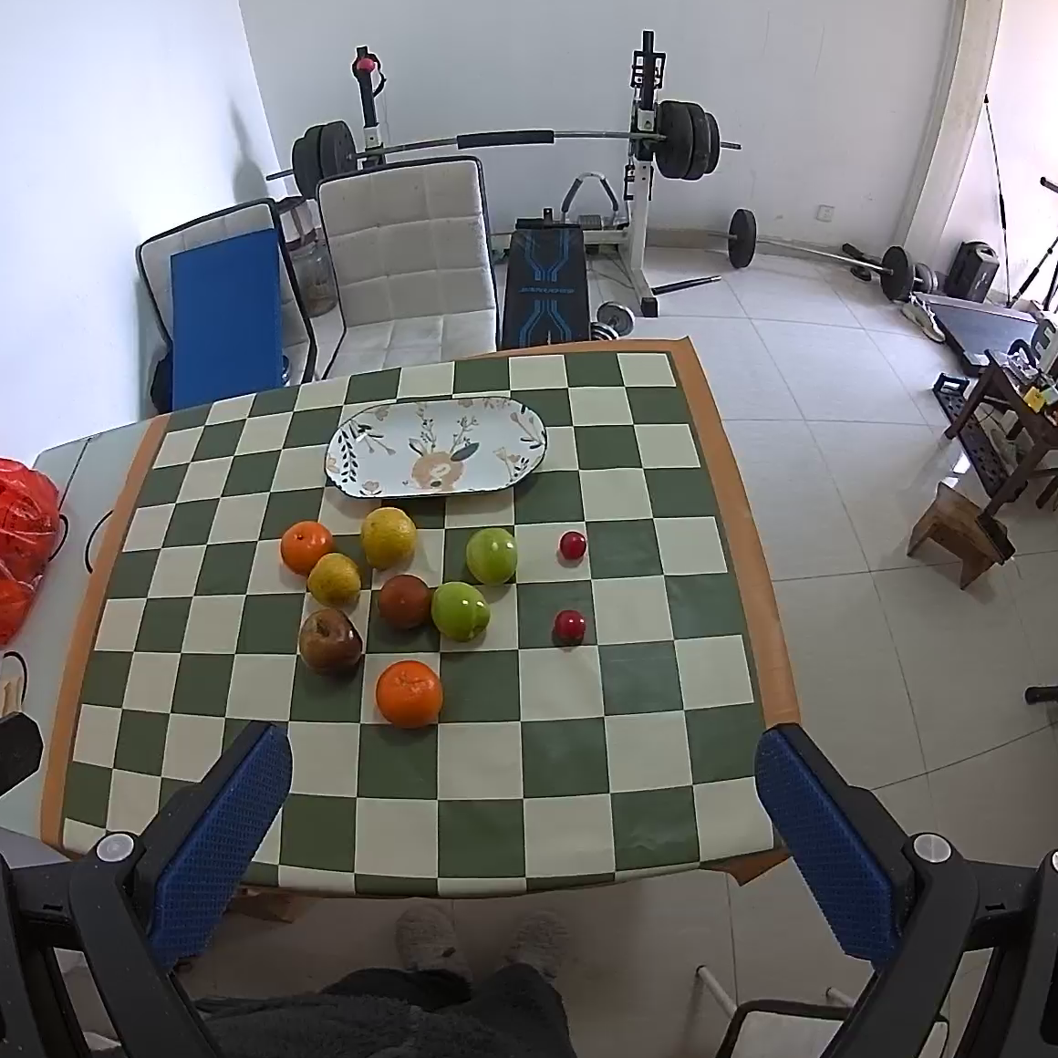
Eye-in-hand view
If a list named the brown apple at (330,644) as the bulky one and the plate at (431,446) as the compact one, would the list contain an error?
yes
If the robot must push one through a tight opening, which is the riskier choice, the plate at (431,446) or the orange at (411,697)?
the plate
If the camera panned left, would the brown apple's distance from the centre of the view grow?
no
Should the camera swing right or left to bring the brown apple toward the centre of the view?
left
